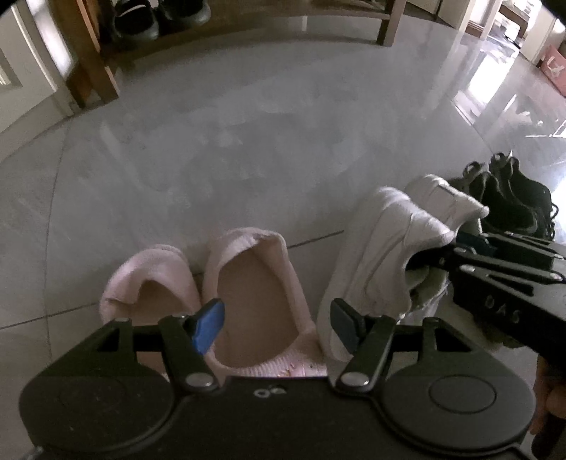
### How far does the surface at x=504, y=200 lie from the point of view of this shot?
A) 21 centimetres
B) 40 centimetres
A

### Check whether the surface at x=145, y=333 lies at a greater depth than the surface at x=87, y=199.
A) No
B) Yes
A

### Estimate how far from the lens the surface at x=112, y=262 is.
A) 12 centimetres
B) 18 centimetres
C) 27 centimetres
C

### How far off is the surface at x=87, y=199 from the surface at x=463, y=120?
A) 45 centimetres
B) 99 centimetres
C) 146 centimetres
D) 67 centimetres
D

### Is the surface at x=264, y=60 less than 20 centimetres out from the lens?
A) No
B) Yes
A

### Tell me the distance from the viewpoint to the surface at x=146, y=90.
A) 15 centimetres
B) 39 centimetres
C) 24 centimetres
B

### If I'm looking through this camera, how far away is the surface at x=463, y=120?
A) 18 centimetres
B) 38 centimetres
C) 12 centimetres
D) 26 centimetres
B

